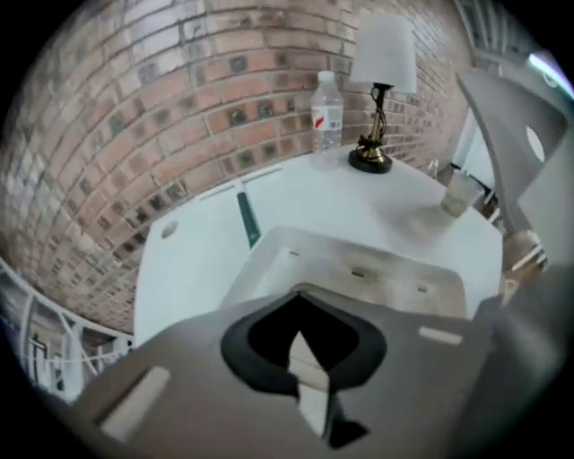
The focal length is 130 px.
Camera-to-open white box at (360, 268) range? I need it in inches. Number only.
6.5

For this image, determine the depth of point (215, 302). I need it in inches. Number only.
6.2

white table visible?
yep

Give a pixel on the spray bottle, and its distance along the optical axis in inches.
not in view

